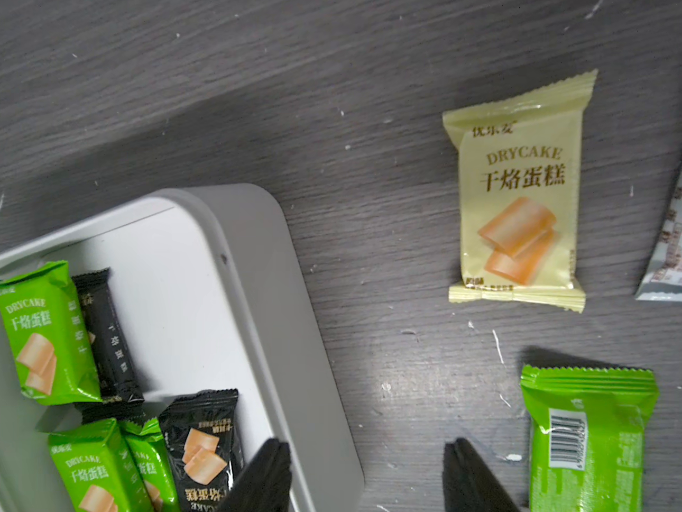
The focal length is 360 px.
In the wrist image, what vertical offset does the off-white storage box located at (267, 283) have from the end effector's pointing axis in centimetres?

0.8 up

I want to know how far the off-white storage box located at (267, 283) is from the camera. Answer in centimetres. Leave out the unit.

15.2

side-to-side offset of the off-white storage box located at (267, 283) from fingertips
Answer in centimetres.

4.8 left

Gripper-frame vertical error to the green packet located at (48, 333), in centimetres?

3.4 down

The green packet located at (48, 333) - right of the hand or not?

No

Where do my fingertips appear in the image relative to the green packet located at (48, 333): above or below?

Below

